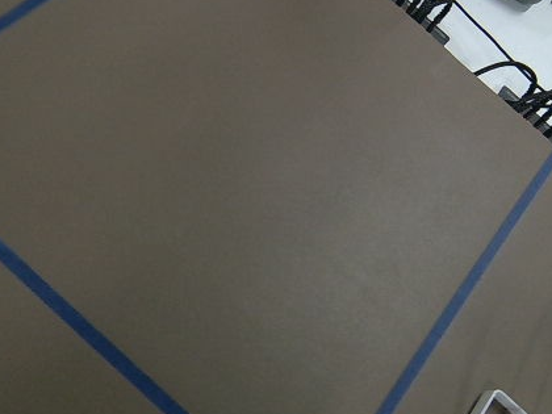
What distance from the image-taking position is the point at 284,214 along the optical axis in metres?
0.463

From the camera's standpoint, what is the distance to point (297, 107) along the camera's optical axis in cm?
49.9

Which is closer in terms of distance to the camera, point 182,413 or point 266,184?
point 182,413

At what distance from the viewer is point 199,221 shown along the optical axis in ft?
1.451

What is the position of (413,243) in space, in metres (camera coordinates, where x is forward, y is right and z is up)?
(0.486, 0.110, -0.029)

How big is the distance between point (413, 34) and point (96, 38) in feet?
0.934

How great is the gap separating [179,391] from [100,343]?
0.195 feet

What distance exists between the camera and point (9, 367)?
376 millimetres

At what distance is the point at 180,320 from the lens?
0.415 m

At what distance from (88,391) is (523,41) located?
646mm

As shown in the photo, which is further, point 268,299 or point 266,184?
point 266,184

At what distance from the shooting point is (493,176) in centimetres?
53.2

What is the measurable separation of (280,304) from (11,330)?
17.7cm

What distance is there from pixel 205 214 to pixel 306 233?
0.078 meters

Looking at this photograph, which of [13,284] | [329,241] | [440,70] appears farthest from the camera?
[440,70]

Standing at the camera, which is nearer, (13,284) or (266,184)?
(13,284)

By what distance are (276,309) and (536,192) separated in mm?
269

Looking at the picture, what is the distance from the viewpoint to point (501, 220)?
51.8 centimetres

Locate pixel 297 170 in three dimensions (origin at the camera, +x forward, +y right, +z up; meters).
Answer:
(0.480, 0.017, 0.029)

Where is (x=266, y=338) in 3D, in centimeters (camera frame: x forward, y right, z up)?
(42.7, -0.7, -9.2)

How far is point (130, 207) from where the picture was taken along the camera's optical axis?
0.432 m

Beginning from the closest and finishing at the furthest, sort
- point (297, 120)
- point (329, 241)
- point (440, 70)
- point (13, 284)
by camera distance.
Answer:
1. point (13, 284)
2. point (329, 241)
3. point (297, 120)
4. point (440, 70)

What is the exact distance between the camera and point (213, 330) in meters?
0.419
